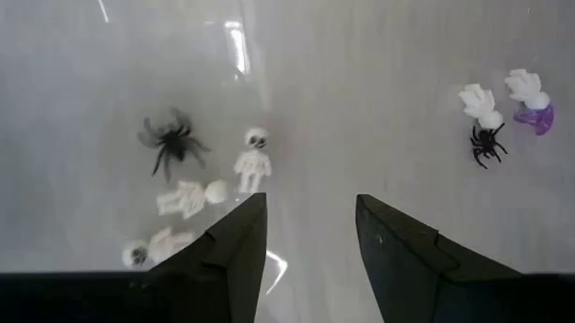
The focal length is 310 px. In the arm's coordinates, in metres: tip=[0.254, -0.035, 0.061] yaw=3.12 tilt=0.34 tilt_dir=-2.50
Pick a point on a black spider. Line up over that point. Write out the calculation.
Black spider: at (484, 141)
Spot straight below the gripper: (270, 170)
Offset right in the picture ≈ 0.153 m
Offset up in the picture ≈ 0.011 m
Picture right, in the arm's axes = (cos(yaw), sin(yaw)) = (cos(3.12), sin(3.12)) = (-1.000, 0.022)
Picture up, in the arm's axes = (-sin(yaw), cos(yaw)) = (-0.022, -1.000)
Move = offset right · picture right + offset up · picture up = 0.153 · (-1.000, 0.022) + 0.011 · (-0.022, -1.000) = (-0.153, -0.008) m
New position = tip + move = (0.254, -0.035) + (-0.153, -0.008) = (0.101, -0.043) m
Distance to move = √((-0.153)² + (-0.008)²) = 0.153 m
Already lined up (within 0.02 m)? 0.153 ≥ 0.02, so no
